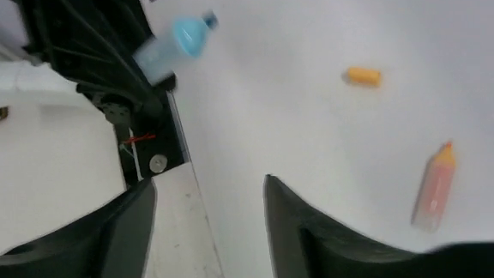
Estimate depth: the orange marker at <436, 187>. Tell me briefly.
The distance from the camera to the orange marker at <436, 187> is 14.3 in.
